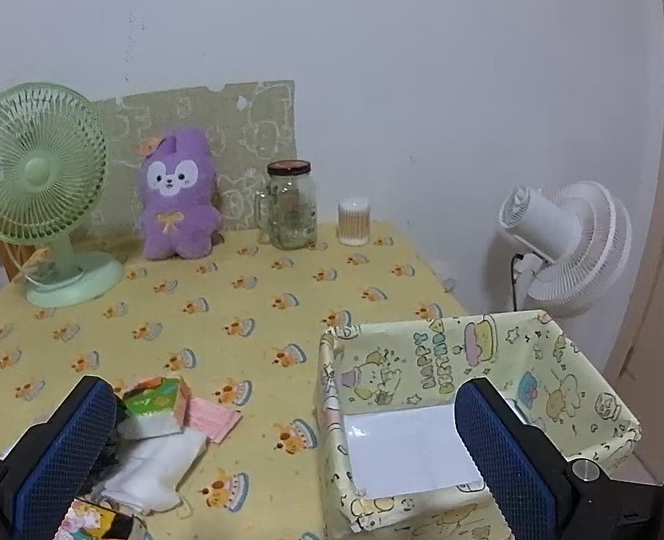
* **the surface at (201,98) vs the surface at (283,314) farther:** The surface at (201,98).
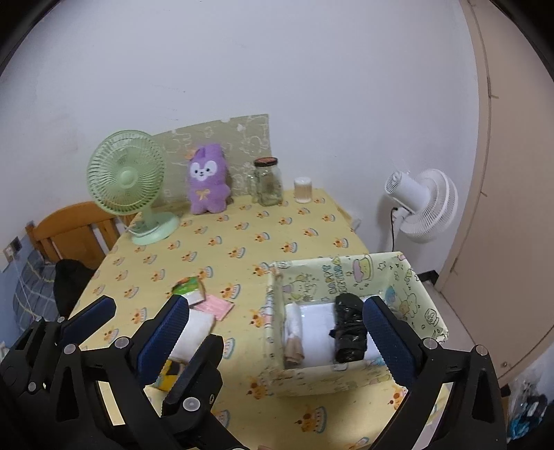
* **the surface at (188,220) vs the surface at (274,303) farther:** The surface at (188,220).
